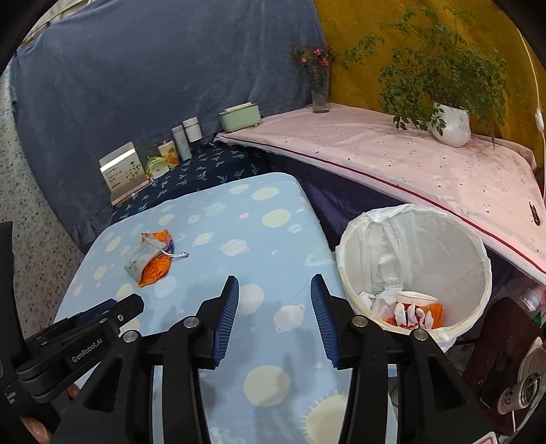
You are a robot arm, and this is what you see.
Operator: What distance separates the spot at pixel x=147, y=126 from the camera (cm)? Tell me briefly.
Robot: Somewhere near 83.3 centimetres.
Operator: Between the spot at pixel x=220, y=389 and the spot at pixel x=168, y=335, what's the distance (cm)? Answer in a sentence.
Robot: It's about 17.8 centimetres.
Operator: Estimate the camera's range to the spot at pixel x=168, y=335. In cm, please. Answer in a sentence.
Robot: I'd say 6.7 centimetres.
